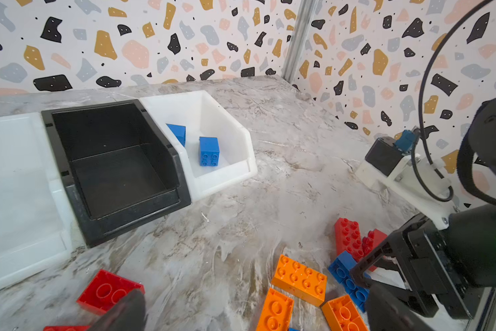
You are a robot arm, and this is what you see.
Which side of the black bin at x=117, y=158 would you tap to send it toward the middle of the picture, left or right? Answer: left
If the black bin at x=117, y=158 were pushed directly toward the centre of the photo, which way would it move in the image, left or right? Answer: right
